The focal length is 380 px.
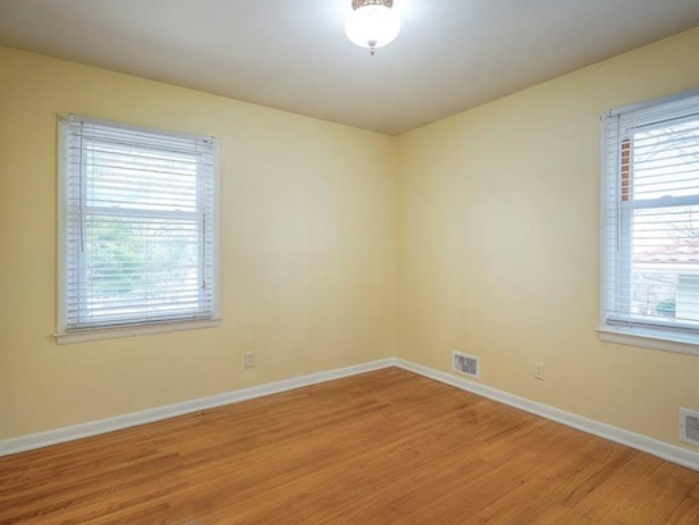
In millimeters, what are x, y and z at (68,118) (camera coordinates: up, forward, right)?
(965, 2501, -1887)

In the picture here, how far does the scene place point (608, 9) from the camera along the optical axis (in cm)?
210

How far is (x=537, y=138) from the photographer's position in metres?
3.05

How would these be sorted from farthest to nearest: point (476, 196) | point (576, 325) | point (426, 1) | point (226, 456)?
point (476, 196)
point (576, 325)
point (226, 456)
point (426, 1)

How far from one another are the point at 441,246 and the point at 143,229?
2.65 meters

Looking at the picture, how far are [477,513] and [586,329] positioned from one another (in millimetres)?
1582

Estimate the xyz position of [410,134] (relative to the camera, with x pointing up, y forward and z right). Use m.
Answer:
(1.38, 4.14, 0.65)

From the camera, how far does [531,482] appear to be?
2.15m

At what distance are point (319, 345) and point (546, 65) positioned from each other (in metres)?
2.97

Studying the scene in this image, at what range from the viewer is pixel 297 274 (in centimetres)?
363

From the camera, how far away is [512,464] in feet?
7.62

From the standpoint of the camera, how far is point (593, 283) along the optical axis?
274cm

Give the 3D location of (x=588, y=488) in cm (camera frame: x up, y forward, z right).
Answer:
(-122, 209, 129)

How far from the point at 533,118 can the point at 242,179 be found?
7.94ft

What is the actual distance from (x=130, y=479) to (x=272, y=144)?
8.86 ft

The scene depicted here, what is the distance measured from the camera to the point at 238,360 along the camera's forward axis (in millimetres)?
3268

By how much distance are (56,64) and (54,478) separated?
2.58m

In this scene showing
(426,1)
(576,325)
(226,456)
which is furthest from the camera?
(576,325)

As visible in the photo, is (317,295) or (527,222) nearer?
(527,222)

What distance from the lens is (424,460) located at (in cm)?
235

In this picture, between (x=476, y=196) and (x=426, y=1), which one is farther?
(x=476, y=196)

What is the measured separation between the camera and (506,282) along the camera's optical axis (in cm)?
327

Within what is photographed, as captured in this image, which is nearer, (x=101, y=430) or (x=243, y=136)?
(x=101, y=430)
